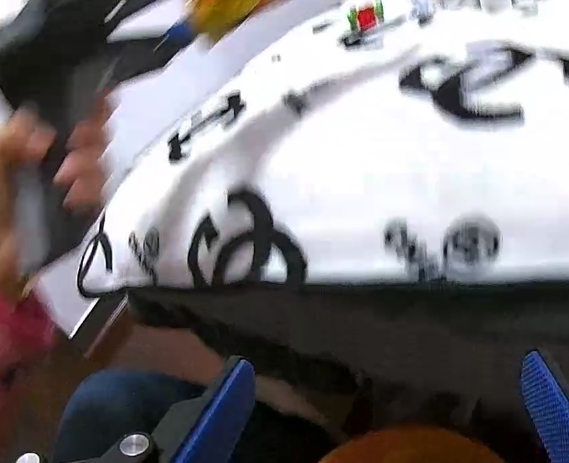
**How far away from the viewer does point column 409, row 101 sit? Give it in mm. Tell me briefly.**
Point column 409, row 101 sits 234 millimetres from the camera.

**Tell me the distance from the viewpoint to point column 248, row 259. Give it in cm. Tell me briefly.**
From the viewpoint of this photo, point column 248, row 259 is 26.3 centimetres away.

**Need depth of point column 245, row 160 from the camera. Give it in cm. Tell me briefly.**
The z-distance from the camera to point column 245, row 160 is 30.4 centimetres.

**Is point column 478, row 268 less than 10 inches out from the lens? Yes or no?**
Yes.

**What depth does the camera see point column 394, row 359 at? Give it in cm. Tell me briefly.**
Point column 394, row 359 sits 27.5 centimetres from the camera.

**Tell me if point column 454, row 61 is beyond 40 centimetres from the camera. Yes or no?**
No.

